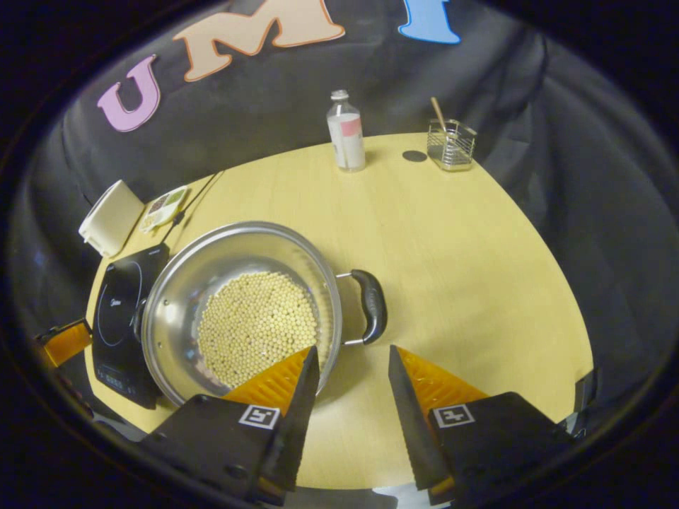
### How far back from the lens is pixel (505,327)? [mm] No need to be exact.
213 millimetres

### How far does the pot at (219,258) lie from the point of view of this shot? [mm] No need to be exact.
294 millimetres

### Does pixel (252,259) or pixel (331,424) sit farther from the camera?
pixel (252,259)

### Which of pixel (203,274) and pixel (325,430) is at the front, depth-wise?
pixel (325,430)

### Camera distance of pixel (445,251)? [mm] No need to be exact.
297 millimetres

